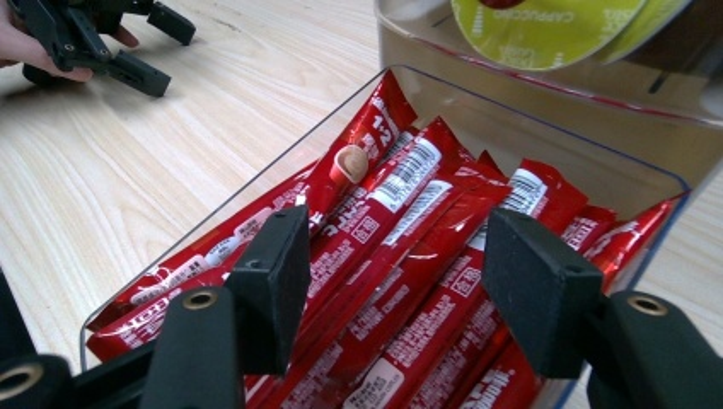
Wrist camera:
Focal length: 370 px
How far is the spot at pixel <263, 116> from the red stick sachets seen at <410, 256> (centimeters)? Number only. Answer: 22.3
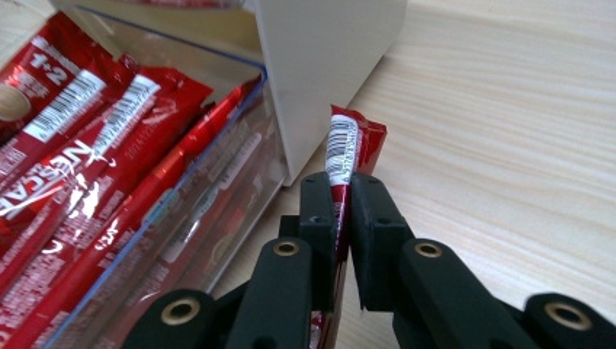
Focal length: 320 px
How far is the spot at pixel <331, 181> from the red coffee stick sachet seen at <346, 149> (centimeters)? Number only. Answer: 1.5
